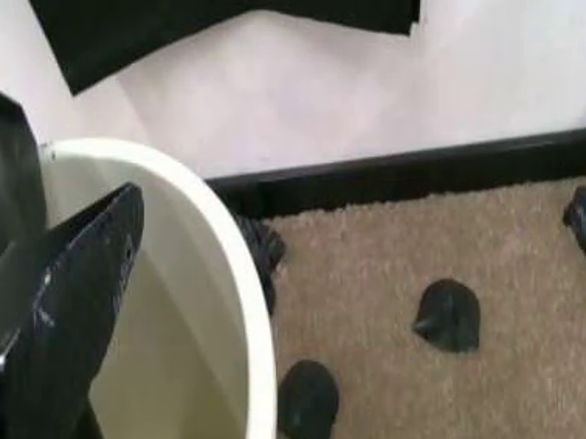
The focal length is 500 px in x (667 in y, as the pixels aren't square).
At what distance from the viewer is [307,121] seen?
1.731 ft

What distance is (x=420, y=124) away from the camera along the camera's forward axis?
0.530 metres

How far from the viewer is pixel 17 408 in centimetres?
7.1

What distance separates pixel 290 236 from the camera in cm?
58.7

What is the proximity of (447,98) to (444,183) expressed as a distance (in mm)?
90

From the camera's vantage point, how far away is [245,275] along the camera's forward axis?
228 millimetres

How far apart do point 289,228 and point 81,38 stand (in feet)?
0.912

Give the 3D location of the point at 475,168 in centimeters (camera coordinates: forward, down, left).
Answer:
(55.9, -4.3, -20.3)

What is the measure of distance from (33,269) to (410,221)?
51.8cm

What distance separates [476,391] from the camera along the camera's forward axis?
471 mm

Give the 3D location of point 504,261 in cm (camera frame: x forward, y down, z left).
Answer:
(52.8, 3.3, -22.3)

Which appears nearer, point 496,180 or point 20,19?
point 20,19

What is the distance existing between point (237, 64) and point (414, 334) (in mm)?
266

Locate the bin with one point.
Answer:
[228,283]

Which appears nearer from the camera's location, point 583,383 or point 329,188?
point 583,383

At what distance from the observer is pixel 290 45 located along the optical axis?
470 mm

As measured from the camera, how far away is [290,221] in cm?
59.7
